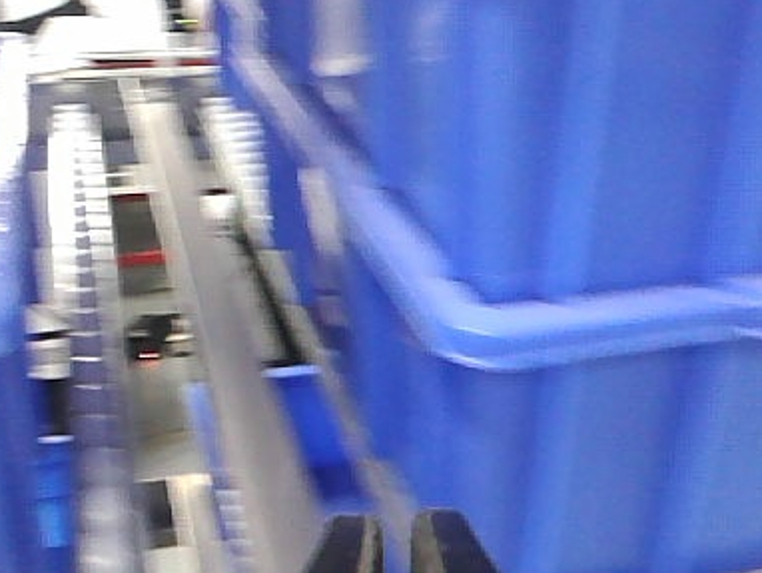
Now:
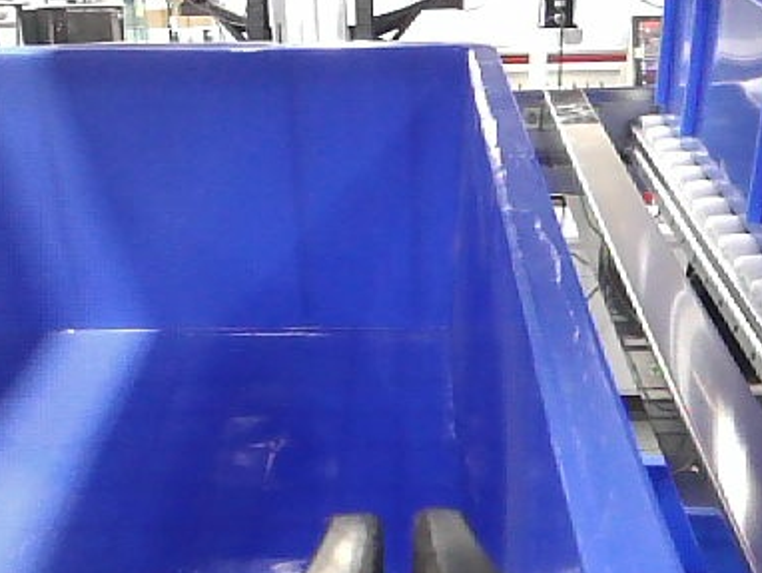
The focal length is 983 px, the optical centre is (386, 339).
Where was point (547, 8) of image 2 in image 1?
[163, 15]
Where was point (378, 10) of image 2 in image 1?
[6, 17]
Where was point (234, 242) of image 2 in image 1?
out of view
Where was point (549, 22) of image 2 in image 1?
[170, 28]
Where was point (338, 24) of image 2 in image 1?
out of view
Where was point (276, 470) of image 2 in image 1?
out of view
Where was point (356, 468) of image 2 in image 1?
out of view
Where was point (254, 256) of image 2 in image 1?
out of view
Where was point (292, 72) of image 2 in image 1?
out of view
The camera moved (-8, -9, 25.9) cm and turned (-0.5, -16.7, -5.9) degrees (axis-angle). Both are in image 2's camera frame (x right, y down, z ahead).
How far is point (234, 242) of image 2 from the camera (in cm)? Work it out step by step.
Same point in image 1: out of view, so can't triangulate
Depth by eye: about 57.6 cm
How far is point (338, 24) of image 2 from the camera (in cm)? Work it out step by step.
Same point in image 1: out of view, so can't triangulate
Depth by eye: about 233.6 cm
